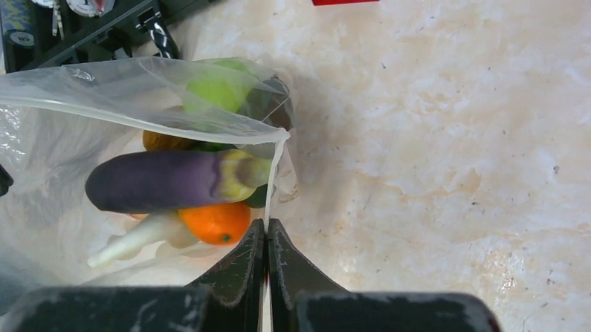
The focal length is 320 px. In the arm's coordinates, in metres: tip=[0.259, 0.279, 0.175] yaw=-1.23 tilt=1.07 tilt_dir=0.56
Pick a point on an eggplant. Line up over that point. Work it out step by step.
Eggplant: at (149, 181)
Going straight down, the gripper lands at: (334, 228)
Offset right in the image: about -0.092 m
Offset up in the image: about 0.028 m
Image right, in the arm's axes = (cos(yaw), sin(yaw)) = (cos(-1.23), sin(-1.23)) = (0.334, -0.942)
Image up, in the arm's axes = (-sin(yaw), cos(yaw)) = (0.942, 0.334)
Move = offset right * image right + offset up * image up = -0.092 * (0.334, -0.942) + 0.028 * (0.942, 0.334) = (-0.004, 0.096) m
Target = tip + move = (0.259, 0.279) + (-0.004, 0.096) = (0.255, 0.375) m
Distance to move = sqrt((-0.004)^2 + 0.096^2) = 0.096 m
Lined up already (within 0.02 m)? 0.096 >= 0.02, so no
